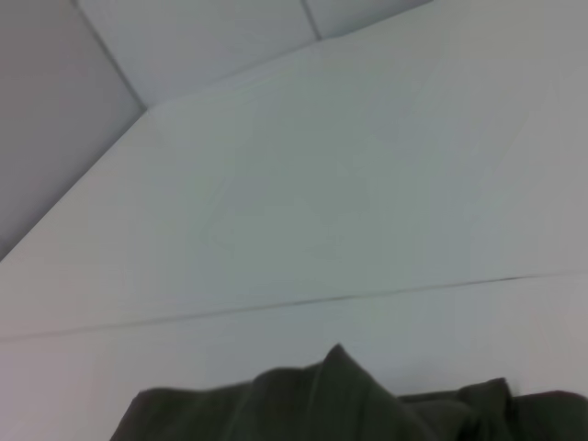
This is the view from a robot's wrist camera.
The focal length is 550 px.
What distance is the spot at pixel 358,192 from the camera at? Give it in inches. About 19.0 inches
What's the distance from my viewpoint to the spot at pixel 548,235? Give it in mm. About 339 millimeters
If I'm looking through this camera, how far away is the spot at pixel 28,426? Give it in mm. About 440 millimeters
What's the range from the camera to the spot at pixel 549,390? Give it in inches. About 10.3 inches
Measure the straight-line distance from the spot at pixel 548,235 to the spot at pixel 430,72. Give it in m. About 0.324 meters
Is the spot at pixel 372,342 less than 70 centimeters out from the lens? Yes
